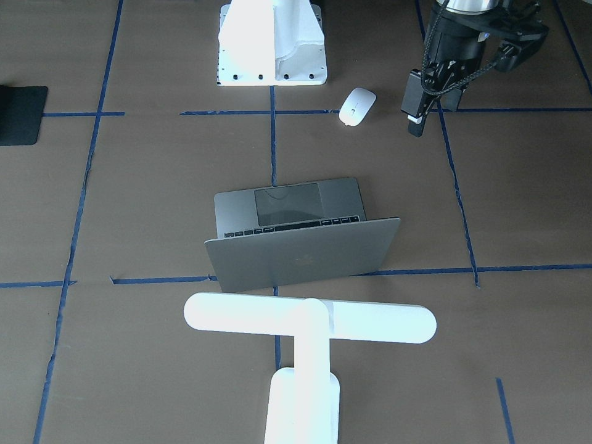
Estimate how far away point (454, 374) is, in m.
0.776
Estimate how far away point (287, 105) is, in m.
1.011
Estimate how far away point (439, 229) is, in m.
0.891
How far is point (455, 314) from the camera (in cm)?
81.7
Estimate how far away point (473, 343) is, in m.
0.801
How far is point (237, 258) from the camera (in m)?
0.686
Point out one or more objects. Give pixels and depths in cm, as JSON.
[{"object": "grey laptop", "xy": [278, 237], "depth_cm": 65.3}, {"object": "black mouse pad", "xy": [1, 115], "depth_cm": 95.9}, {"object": "white computer mouse", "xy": [357, 105], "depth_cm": 98.6}, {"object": "white desk lamp", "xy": [303, 404], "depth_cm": 42.2}]
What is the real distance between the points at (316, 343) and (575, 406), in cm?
60.3
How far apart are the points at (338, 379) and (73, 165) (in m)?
0.708
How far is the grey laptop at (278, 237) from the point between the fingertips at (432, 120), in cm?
29.1
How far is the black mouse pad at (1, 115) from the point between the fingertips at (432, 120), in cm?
93.6
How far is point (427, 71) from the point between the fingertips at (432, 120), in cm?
11.2
